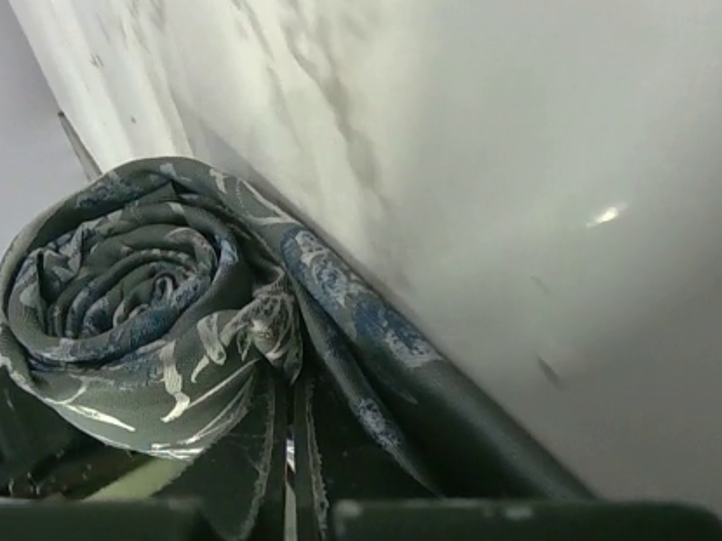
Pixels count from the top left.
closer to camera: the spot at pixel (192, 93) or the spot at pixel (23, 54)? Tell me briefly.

The spot at pixel (192, 93), it seems.

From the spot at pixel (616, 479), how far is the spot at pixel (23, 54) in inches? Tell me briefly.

Close to 25.3in.

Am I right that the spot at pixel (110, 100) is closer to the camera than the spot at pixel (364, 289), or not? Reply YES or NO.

NO

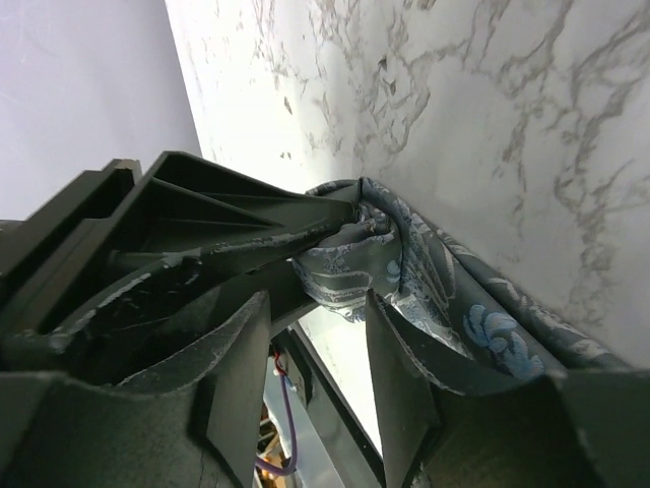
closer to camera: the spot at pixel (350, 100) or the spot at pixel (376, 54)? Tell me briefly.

The spot at pixel (376, 54), it seems.

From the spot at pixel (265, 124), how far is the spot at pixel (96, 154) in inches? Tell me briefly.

Close to 16.0in.

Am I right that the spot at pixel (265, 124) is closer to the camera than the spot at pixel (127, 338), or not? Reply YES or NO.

NO

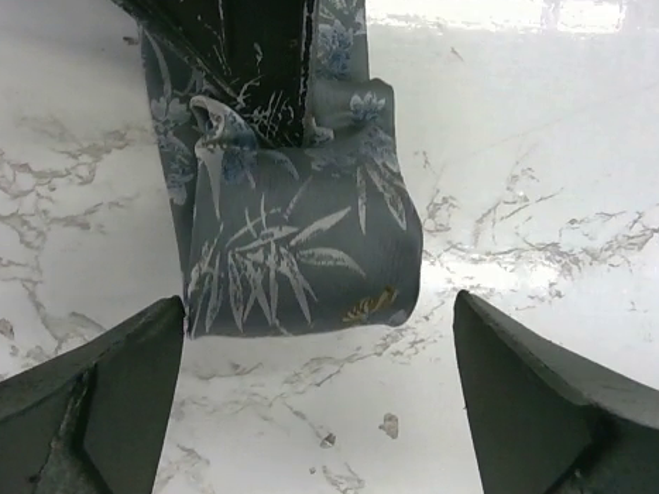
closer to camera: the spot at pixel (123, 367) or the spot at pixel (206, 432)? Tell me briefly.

The spot at pixel (123, 367), it seems.

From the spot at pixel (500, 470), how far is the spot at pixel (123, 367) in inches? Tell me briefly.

Close to 3.1in.

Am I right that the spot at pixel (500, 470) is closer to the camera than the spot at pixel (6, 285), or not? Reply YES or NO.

YES

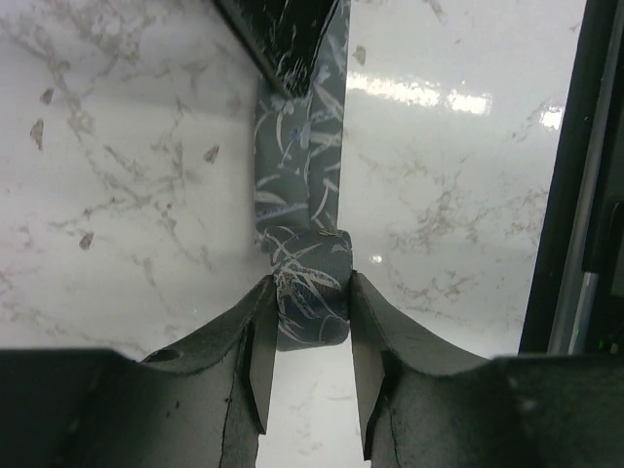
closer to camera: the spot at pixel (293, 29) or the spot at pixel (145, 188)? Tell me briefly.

The spot at pixel (293, 29), it seems.

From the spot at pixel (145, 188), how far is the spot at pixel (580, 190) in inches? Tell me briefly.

Close to 11.0in.

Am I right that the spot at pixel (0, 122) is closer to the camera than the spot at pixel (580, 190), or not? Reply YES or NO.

YES

